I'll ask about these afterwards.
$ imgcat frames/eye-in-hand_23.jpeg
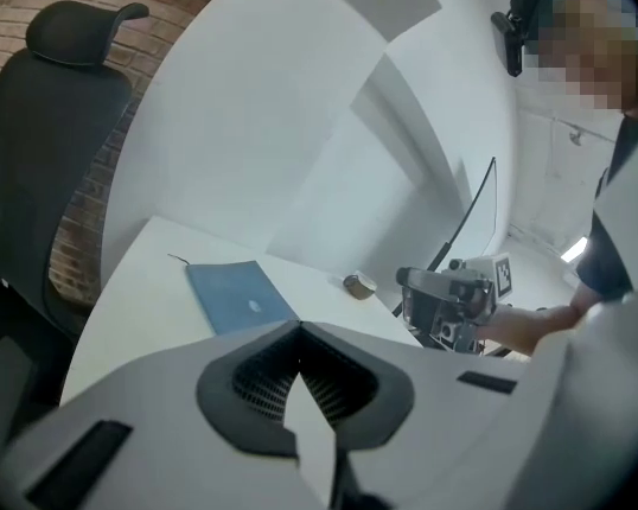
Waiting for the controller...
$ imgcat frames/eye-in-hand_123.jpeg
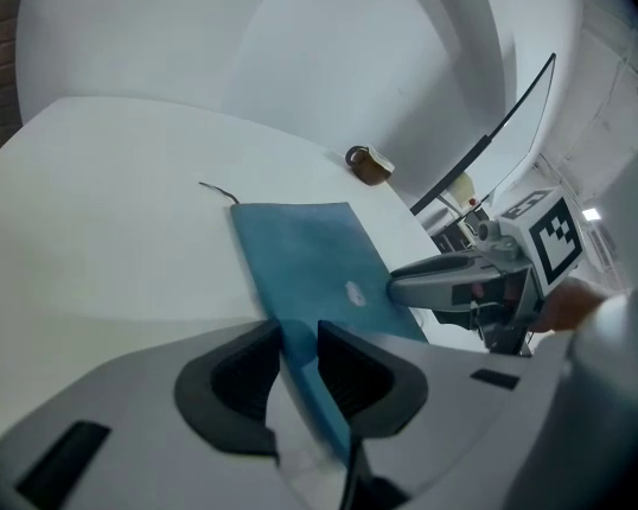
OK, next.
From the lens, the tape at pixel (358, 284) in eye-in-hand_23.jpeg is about 578 mm away.
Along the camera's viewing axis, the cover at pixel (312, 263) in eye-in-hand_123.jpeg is 152 mm out.
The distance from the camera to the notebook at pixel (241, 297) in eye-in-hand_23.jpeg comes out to 283 mm.
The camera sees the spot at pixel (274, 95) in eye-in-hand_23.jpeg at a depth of 278 mm.
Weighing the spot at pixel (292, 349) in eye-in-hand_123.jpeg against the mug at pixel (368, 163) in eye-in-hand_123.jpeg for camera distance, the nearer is the spot at pixel (292, 349) in eye-in-hand_123.jpeg.
